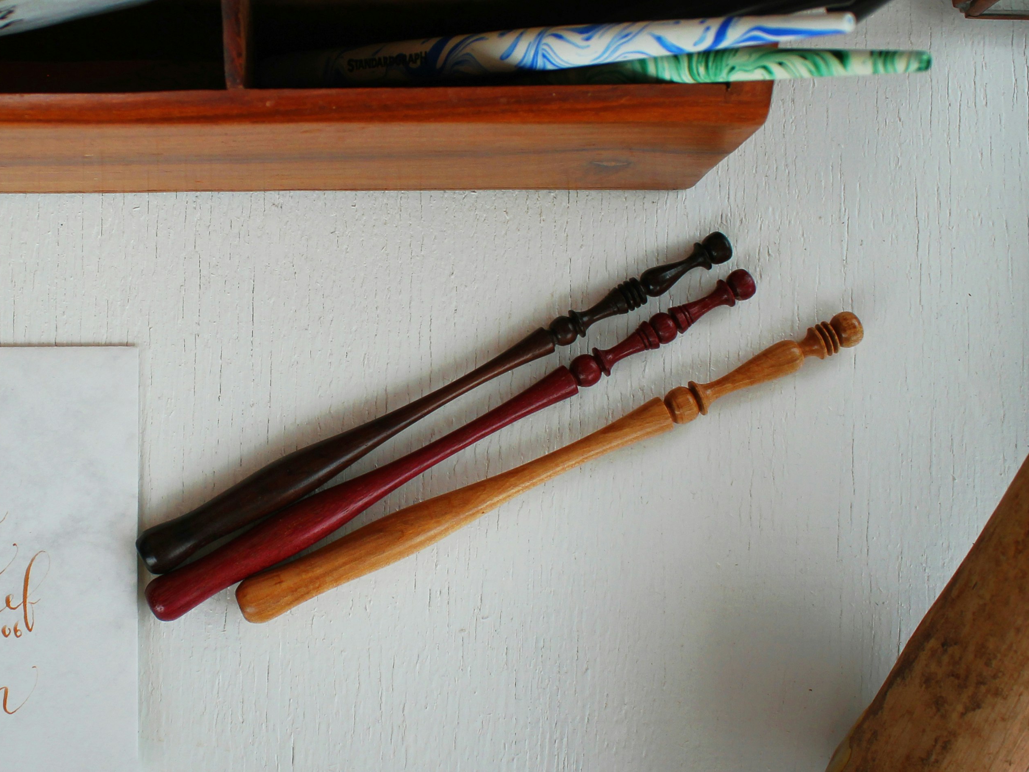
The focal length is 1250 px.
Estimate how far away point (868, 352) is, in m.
0.38
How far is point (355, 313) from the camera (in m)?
0.38
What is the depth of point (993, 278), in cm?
38.3
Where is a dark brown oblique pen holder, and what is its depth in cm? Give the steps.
Pixel: (380, 430)
Edge pixels: (138, 553), (725, 240)
Size in pixels = √((725 − 138)² + (553 − 240)²) = 665 px
True size ≈ 18.6 cm
Distance from the camera = focal length × true size / size in pixels = 1250 × 18.6 / 665 = 35.0 cm
